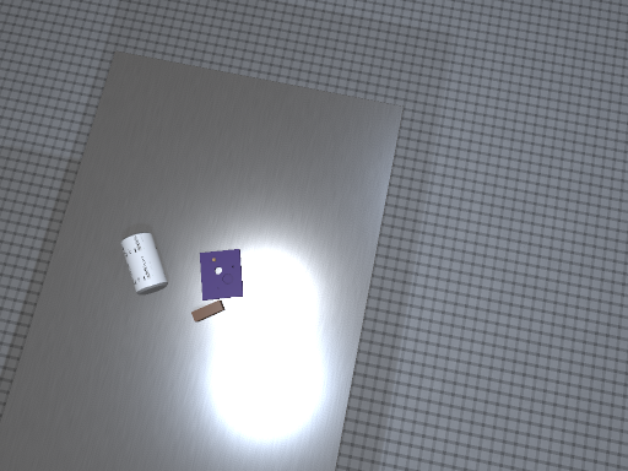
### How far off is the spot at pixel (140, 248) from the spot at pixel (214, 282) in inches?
7

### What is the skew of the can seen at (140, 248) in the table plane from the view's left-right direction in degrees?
69

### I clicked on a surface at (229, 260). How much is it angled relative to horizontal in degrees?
1

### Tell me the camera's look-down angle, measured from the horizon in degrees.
79

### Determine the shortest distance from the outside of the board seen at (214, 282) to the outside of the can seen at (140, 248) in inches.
3

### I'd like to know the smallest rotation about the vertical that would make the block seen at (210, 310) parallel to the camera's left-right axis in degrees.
24

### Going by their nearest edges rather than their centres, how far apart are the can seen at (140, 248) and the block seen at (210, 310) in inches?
3

